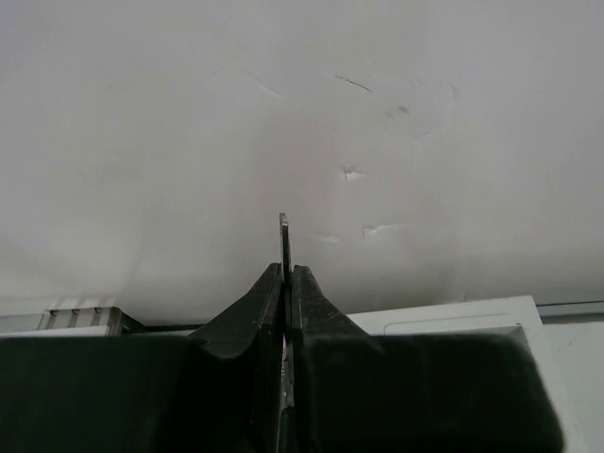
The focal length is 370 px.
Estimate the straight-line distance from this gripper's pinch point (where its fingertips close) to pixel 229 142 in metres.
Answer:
0.091

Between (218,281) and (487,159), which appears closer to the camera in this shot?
(487,159)

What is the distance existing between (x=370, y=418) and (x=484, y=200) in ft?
0.774

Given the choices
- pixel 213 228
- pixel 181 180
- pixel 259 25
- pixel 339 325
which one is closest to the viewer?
pixel 339 325

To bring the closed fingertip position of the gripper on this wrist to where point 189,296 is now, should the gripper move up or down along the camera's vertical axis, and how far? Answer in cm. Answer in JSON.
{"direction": "down", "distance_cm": 4.9}

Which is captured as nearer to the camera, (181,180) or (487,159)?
(487,159)

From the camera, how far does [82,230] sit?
279 mm

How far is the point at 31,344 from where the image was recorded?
0.112 ft

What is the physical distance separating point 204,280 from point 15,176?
0.164 m

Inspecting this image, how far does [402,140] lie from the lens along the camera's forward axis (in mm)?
197

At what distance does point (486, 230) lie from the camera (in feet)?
0.858

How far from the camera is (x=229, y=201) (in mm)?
245

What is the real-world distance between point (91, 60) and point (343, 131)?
0.402 ft

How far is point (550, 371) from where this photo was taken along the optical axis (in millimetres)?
178

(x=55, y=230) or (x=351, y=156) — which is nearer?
(x=351, y=156)

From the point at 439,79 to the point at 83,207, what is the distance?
0.781 ft

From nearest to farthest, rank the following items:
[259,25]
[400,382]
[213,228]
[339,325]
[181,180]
1. [400,382]
2. [339,325]
3. [259,25]
4. [181,180]
5. [213,228]

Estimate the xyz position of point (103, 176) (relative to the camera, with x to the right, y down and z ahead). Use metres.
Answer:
(-0.125, -0.035, 0.227)

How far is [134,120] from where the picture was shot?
19.1 centimetres

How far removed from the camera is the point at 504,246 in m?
0.278

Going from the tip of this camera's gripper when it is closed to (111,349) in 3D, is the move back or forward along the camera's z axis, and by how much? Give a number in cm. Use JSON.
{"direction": "back", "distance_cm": 11.6}

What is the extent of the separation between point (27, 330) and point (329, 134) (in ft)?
1.421

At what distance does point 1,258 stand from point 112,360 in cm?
37.9

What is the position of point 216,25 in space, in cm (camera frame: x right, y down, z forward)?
(-3.6, -8.5, 15.0)

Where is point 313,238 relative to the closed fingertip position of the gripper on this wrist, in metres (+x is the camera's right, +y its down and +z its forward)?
(0.013, -0.011, 0.127)

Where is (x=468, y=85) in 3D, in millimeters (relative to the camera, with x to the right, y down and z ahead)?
(75, -67, 169)

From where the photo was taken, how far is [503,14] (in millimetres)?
143
